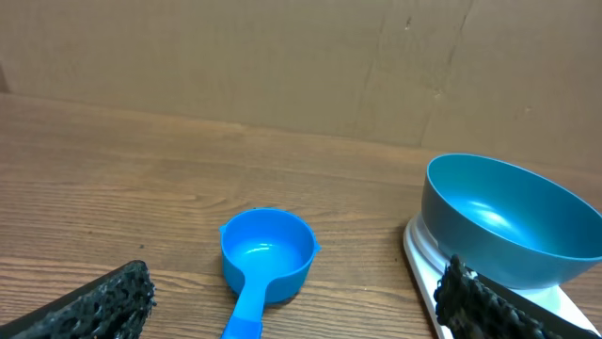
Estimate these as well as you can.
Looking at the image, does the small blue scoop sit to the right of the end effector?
No
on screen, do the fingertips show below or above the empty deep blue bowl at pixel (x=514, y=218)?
Below
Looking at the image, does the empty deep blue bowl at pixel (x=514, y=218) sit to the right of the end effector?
Yes
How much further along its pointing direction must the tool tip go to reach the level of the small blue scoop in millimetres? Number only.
160
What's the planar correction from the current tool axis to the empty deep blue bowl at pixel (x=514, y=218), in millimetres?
253 to the right, 139 down
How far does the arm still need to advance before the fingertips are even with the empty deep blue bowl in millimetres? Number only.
229
